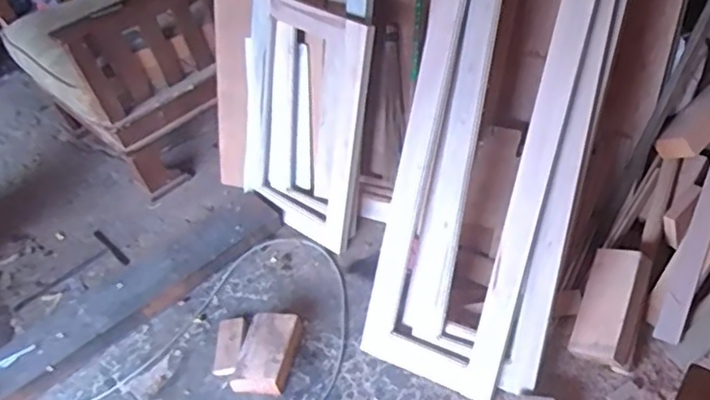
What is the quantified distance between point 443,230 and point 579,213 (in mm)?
383

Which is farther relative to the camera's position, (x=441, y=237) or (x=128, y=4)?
(x=128, y=4)

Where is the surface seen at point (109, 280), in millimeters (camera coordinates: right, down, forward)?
(-655, 217, 1851)

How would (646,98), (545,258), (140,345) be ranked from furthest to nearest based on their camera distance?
(140,345) → (646,98) → (545,258)

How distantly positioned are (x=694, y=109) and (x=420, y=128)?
73.4cm

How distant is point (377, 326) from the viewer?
1547 mm

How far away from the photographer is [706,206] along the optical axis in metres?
1.407

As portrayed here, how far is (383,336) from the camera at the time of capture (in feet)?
5.060

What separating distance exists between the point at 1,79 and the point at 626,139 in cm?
231.0

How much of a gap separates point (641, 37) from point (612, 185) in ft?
1.243

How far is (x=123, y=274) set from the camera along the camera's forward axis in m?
1.859

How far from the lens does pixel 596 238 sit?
1544 mm

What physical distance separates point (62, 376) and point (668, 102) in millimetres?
1620

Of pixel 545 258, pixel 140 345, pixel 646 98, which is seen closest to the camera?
pixel 545 258

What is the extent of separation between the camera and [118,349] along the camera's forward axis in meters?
1.722

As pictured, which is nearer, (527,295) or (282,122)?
(527,295)

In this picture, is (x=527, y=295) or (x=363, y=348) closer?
(x=527, y=295)

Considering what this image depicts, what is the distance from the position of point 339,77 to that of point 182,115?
540 millimetres

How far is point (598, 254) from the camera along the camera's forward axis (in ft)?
4.783

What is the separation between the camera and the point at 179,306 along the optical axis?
1.768m

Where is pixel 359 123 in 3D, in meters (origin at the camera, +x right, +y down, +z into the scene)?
(0.018, -0.204, 1.683)

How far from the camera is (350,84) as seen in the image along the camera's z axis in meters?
1.606

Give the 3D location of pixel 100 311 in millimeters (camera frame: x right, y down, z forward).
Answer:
(-635, 284, 1737)
